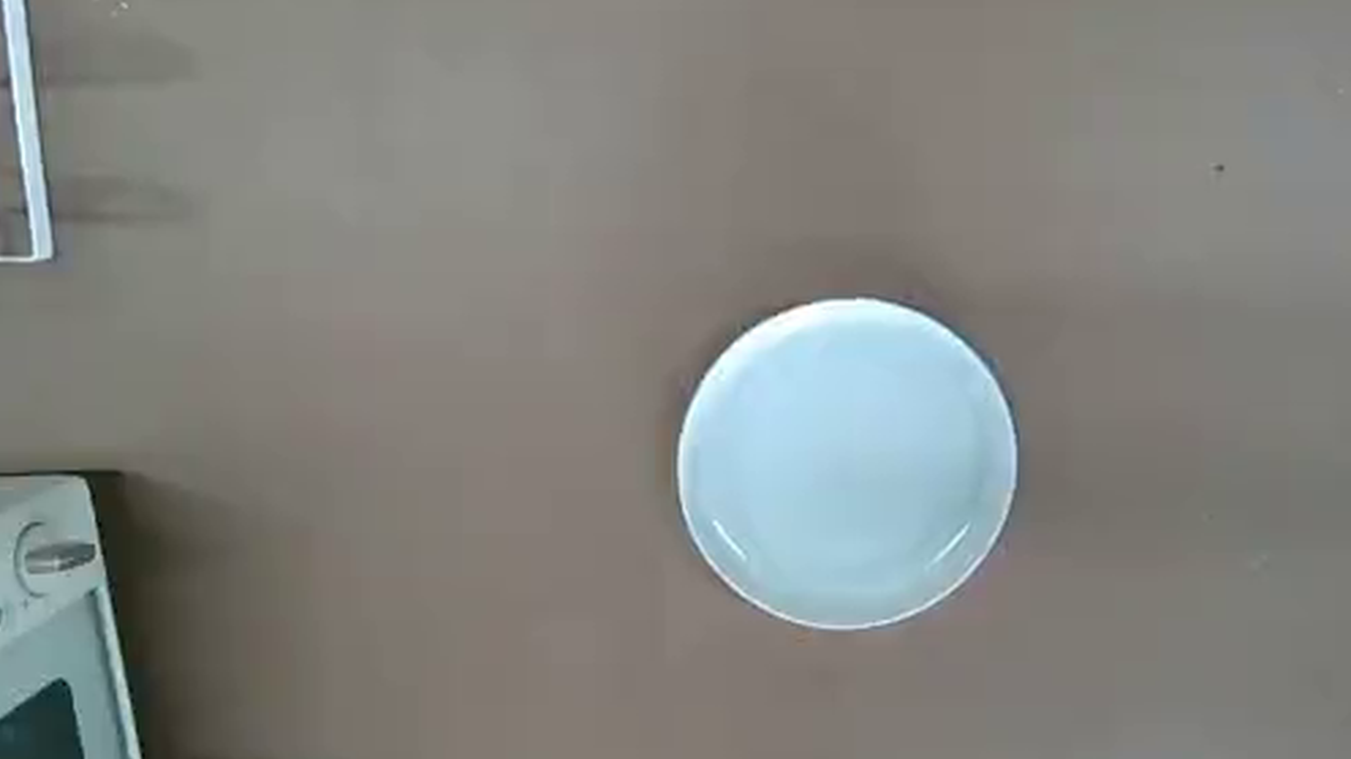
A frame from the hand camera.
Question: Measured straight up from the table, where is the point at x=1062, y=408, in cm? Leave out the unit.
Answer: 0.0

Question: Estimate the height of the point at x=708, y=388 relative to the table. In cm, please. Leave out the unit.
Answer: 1.6

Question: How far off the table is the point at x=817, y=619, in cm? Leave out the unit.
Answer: 1.6

